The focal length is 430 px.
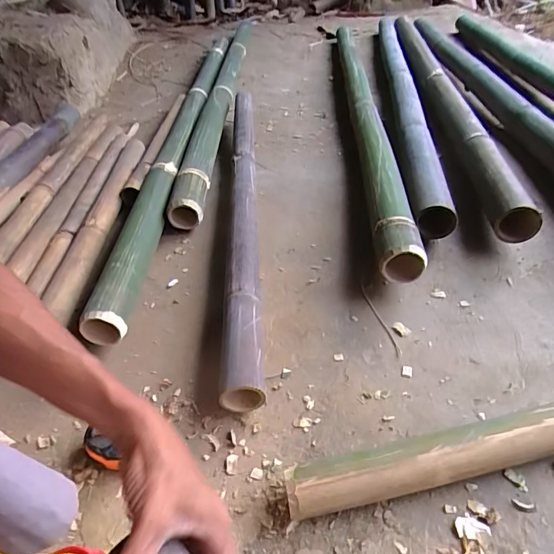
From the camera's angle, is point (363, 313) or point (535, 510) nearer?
point (535, 510)

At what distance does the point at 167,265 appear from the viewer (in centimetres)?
76.2

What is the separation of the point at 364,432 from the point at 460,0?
54.52 inches

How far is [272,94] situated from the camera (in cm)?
141.6

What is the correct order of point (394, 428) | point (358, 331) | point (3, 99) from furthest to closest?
point (3, 99), point (358, 331), point (394, 428)

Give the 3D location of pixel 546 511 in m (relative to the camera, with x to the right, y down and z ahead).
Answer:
(0.266, 0.231, 0.427)

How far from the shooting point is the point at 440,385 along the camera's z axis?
1.759 feet

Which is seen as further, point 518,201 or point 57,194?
point 57,194

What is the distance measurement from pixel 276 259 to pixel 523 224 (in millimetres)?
381

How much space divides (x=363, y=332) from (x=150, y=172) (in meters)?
0.575

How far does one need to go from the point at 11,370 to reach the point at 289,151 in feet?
2.800

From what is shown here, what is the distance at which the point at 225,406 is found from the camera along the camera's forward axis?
0.533 metres

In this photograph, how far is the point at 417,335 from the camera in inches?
23.22

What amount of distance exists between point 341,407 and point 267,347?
134mm

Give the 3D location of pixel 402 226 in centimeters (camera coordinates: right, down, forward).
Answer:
(17.9, -7.1, 61.6)

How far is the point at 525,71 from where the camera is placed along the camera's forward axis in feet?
3.325

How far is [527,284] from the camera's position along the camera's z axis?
630 mm

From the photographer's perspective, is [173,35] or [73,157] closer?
[73,157]

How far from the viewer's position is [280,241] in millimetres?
791

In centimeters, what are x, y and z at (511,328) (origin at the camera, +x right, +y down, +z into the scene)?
(31.4, 6.9, 57.9)

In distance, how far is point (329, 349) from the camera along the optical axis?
0.594 metres

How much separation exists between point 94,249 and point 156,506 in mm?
575

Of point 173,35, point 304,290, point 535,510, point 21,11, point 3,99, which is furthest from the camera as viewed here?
point 173,35
